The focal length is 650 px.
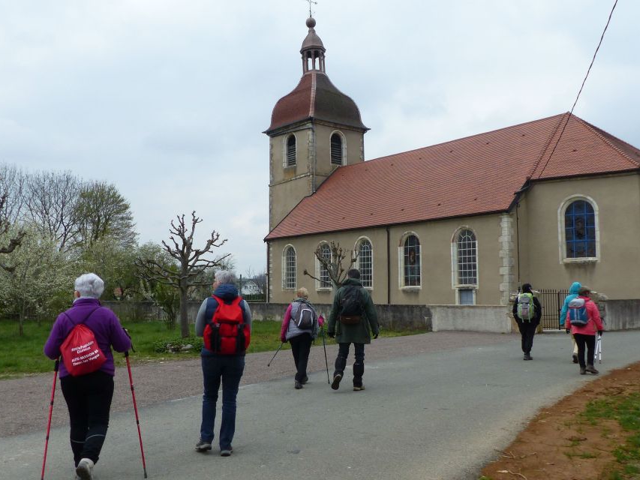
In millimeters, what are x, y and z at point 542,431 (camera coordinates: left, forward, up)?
(-2310, 6674, -1986)

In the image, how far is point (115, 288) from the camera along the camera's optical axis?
40.3 meters

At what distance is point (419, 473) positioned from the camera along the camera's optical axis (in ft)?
17.2

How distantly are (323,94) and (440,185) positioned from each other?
1259 centimetres

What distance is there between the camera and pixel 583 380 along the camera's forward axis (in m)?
10.1

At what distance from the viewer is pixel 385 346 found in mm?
16332

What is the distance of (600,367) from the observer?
11594 mm

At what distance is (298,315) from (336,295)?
0.72m

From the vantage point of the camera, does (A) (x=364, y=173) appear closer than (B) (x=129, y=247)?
Yes

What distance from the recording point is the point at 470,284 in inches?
1078

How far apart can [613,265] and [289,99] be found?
23548 mm

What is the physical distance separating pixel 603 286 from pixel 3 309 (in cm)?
2565

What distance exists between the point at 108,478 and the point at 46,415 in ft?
11.0

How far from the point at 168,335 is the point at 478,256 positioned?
13095 mm

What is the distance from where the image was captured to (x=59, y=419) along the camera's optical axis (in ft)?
25.4

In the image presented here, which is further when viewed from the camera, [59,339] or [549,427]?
[549,427]

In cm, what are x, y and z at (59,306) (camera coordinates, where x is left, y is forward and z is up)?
(1175, 2925, -300)

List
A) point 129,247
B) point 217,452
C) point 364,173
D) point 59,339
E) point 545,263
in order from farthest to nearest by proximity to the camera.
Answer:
1. point 129,247
2. point 364,173
3. point 545,263
4. point 217,452
5. point 59,339

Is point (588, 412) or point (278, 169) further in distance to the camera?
point (278, 169)

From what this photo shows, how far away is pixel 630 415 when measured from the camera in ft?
24.1

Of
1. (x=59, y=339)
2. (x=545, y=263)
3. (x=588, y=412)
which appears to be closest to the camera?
(x=59, y=339)

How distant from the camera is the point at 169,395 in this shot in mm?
9423

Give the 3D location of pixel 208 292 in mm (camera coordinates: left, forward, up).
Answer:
(7576, 44153, -3609)
